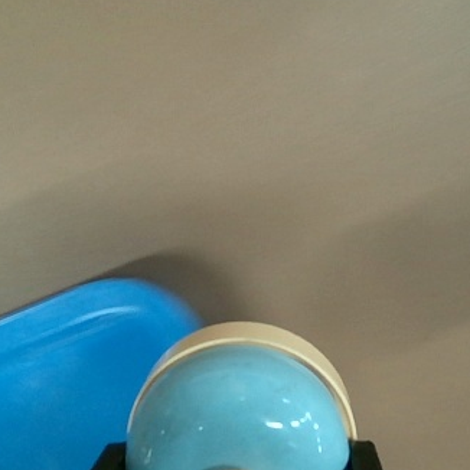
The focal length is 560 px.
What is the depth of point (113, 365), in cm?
26.5
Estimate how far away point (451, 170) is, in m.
0.249
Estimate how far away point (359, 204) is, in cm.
25.2
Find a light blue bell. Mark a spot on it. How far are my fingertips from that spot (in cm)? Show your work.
Where the fingertips would meet: pixel (239, 466), depth ≈ 16.4 cm
Light blue bell: pixel (240, 463), depth ≈ 12.4 cm
Forward = object depth - fingertip depth = 12.4 - 16.4 = -4.0 cm
Right of the fingertips ≈ 0.3 cm
Down from the fingertips ≈ -1.5 cm
Distance = √(forward² + right² + down²) = √((-4.0)² + 0.3² + (-1.5)²) = 4.3 cm
